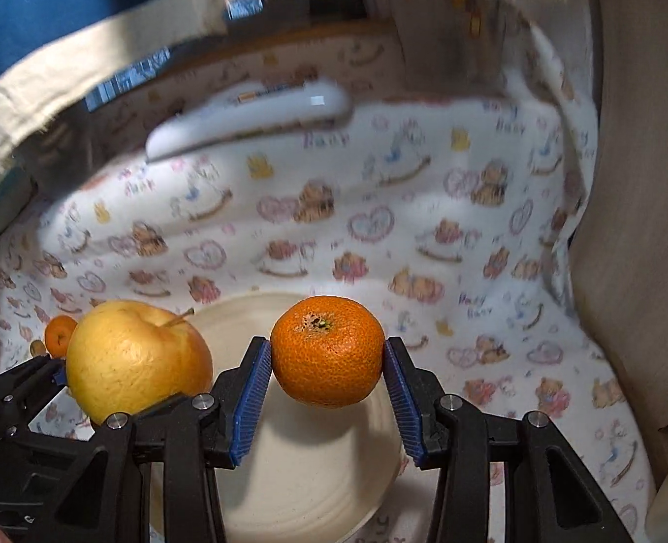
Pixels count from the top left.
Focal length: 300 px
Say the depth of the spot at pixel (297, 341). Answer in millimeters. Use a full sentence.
Along the camera's viewing axis, the spot at pixel (297, 341) is 111 mm out.

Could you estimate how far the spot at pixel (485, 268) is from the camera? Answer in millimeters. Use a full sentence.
The spot at pixel (485, 268) appears at a camera distance of 236 mm.

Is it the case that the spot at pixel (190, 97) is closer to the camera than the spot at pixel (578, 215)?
Nope.

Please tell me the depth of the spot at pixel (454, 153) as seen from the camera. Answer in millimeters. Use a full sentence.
The distance from the camera to the spot at pixel (454, 153) is 181 mm.

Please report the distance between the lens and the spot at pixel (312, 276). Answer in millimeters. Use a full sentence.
From the look of it, the spot at pixel (312, 276) is 254 mm from the camera.

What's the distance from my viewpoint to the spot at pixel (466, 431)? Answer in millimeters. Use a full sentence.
The spot at pixel (466, 431) is at a depth of 65 mm.

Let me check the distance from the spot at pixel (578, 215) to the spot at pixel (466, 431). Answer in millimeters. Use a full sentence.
The segment joining the spot at pixel (578, 215) and the spot at pixel (466, 431) has a length of 230 mm.

